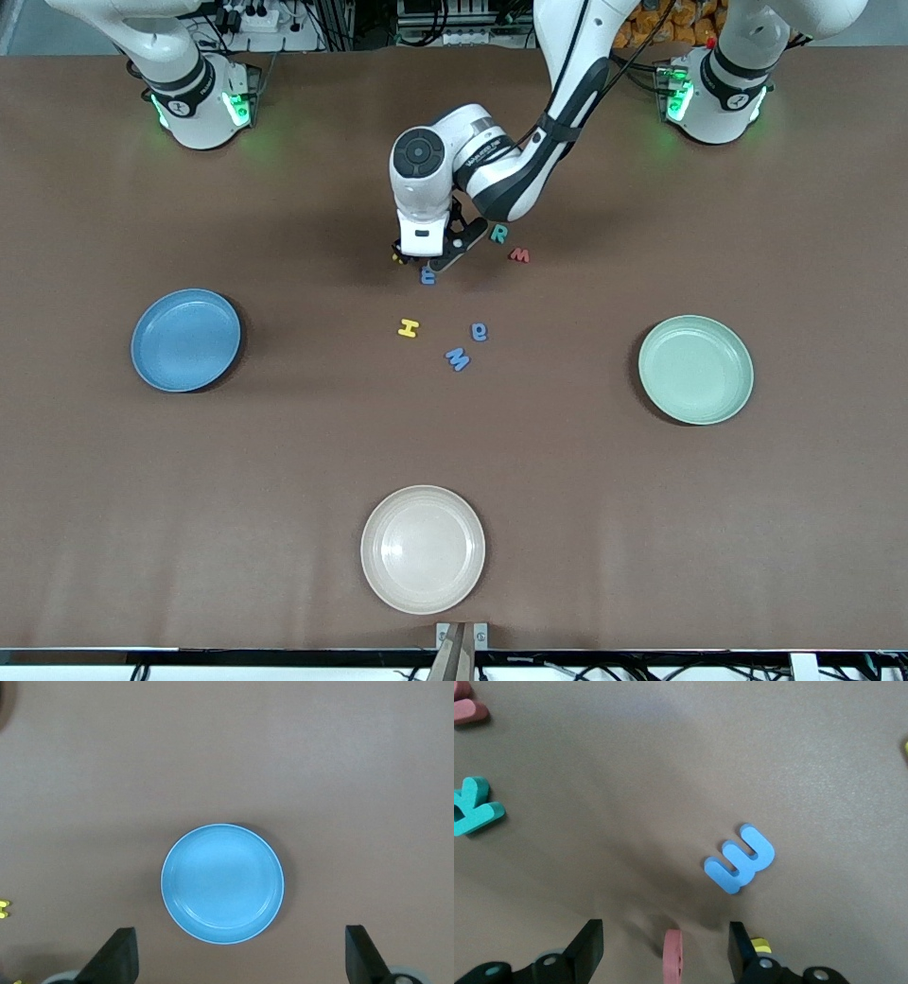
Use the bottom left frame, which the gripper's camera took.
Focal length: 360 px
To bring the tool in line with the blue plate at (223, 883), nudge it left.
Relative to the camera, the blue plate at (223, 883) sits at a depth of 584 mm.
